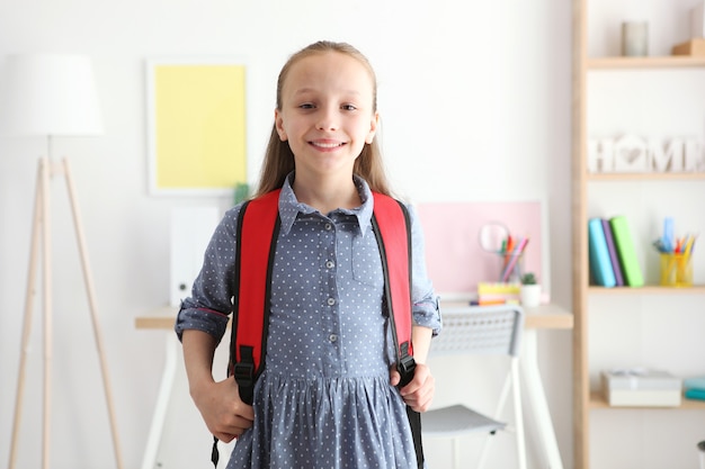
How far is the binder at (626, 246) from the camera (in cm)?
310.5
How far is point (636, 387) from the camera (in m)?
3.061
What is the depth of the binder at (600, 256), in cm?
311.3
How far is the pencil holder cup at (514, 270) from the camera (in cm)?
321.1
